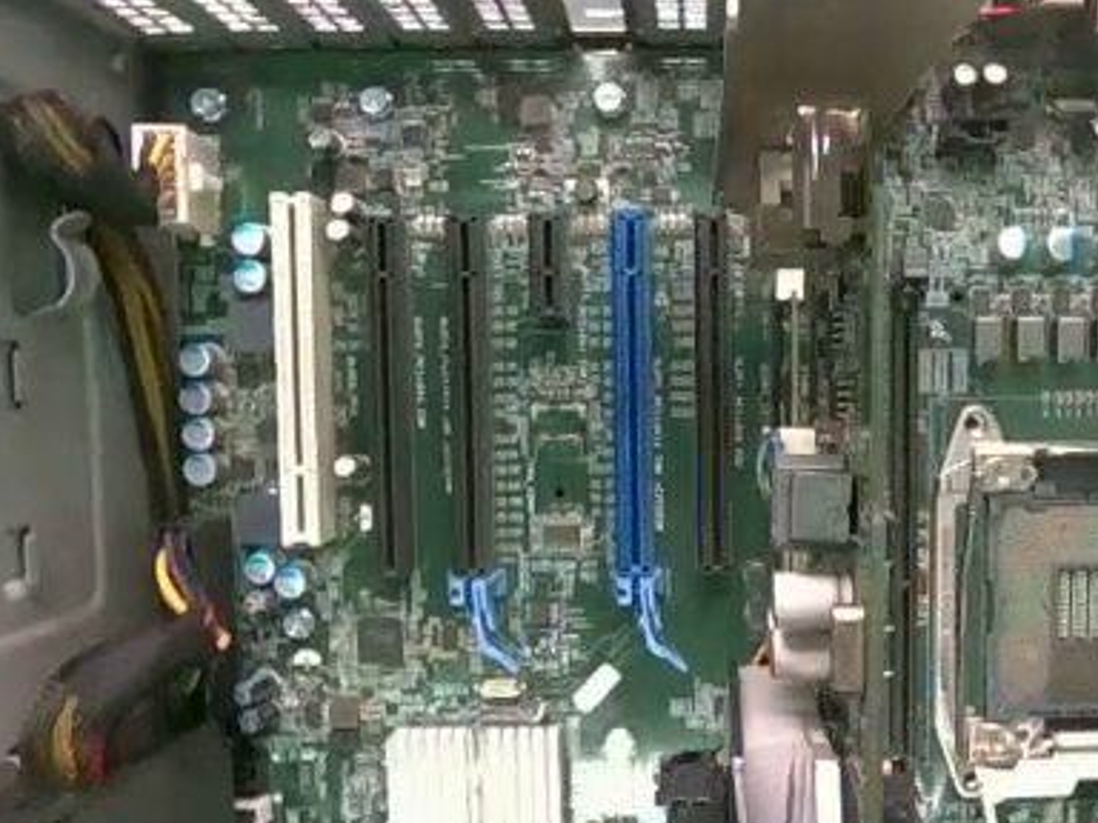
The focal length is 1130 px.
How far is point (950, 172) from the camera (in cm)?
30.4
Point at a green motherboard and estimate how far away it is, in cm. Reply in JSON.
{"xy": [521, 484], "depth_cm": 30.7}
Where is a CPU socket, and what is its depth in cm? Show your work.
Pixel: (1085, 598)
Edge pixels: (1079, 444), (1079, 787)
Apparent span = 787 − 444 = 343 px
Real span ≈ 9.3 cm
Distance from the camera = focal length × real span / apparent span = 1130 × 9.3 / 343 = 30.6 cm
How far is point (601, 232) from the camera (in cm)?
30.3
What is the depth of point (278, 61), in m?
0.299
